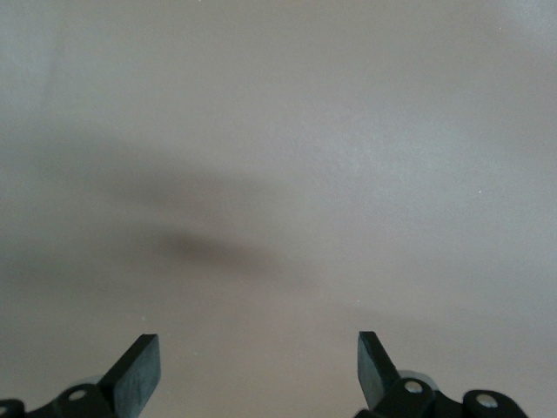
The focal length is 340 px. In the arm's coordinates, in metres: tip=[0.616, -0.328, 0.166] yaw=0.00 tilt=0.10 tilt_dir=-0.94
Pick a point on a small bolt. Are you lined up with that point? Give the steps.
Small bolt: pixel (484, 400)
Spot straight below the gripper: (260, 246)
Gap right in the image ≈ 0.065 m
Gap up in the image ≈ 0.019 m (measured parallel to the ground, though from here the point appears below the landing spot)
Image right, in the arm's axes = (cos(yaw), sin(yaw)) = (cos(0.00), sin(0.00)) = (1.000, 0.000)
Image up, in the arm's axes = (-sin(yaw), cos(yaw)) = (0.000, 1.000)
Move = gap right · image right + gap up · image up = 0.065 · (1.000, 0.000) + 0.019 · (0.000, 1.000) = (0.065, 0.019) m
Goal = tip + move = (0.616, -0.328) + (0.065, 0.019) = (0.681, -0.309) m
Distance to move = √(0.065² + 0.019²) = 0.068 m
Lined up (within 0.02 m)? 0.068 ≥ 0.02, so no
